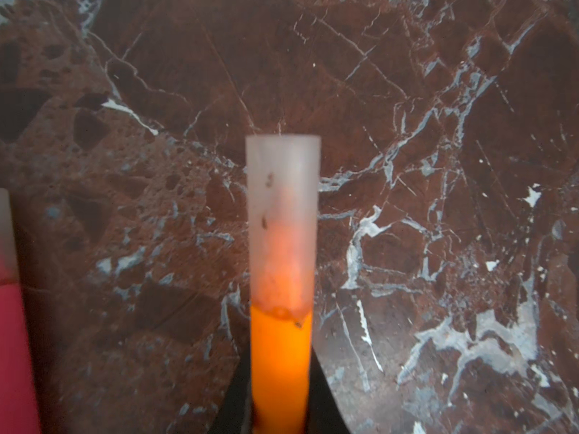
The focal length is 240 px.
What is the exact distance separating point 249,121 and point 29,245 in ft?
0.345

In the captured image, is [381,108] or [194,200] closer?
[194,200]

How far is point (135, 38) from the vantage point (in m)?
0.115

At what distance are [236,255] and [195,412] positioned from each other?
0.061 metres

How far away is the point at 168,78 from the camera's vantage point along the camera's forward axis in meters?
0.115

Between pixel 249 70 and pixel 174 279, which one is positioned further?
pixel 249 70

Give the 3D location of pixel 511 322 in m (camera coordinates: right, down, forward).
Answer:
(0.117, 0.052, 0.134)

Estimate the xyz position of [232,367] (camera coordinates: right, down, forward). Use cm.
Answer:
(-2.5, 6.0, 10.4)

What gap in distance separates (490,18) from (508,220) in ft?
0.405

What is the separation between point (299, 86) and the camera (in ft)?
0.420

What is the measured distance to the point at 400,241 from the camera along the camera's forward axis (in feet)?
0.418

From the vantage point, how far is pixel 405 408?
0.381 feet

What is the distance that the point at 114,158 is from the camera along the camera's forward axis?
10.6cm

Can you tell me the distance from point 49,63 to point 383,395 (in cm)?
20.8

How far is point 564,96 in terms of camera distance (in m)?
0.165

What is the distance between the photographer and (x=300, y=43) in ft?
0.433
